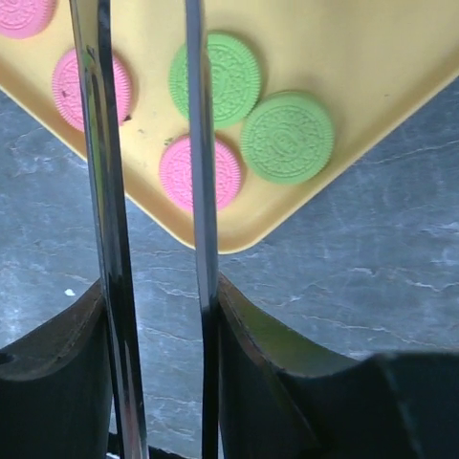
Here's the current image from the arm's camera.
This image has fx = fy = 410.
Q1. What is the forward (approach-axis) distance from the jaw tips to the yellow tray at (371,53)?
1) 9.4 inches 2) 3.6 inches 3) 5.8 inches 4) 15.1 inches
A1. 2)

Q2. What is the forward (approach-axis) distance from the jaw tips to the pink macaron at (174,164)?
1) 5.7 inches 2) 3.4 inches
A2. 2)

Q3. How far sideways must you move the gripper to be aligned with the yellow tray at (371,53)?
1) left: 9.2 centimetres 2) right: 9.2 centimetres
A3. 2)

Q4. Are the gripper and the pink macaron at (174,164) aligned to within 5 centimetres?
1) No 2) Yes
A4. 2)

